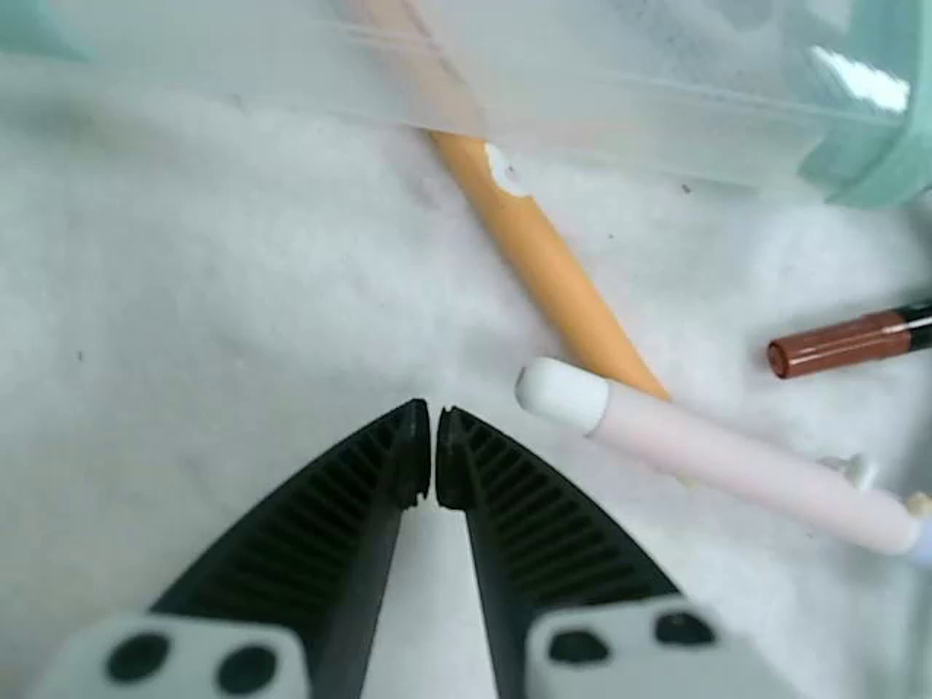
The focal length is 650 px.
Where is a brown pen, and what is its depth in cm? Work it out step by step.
Position in the image: (852, 337)
Opposite edges: (847, 321), (859, 363)
Span in the image = sqrt((859 - 847)**2 + (363 - 321)**2) = 44 px
Real span ~ 1.0 cm
Depth = focal length * real span / span in the image = 650 * 1.0 / 44 = 14.8 cm
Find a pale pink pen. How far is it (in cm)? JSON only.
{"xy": [714, 455], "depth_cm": 14.4}
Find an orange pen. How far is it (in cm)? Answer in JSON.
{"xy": [539, 255], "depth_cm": 15.3}
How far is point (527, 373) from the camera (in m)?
0.142
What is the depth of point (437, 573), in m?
0.161
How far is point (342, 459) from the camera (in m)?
0.119
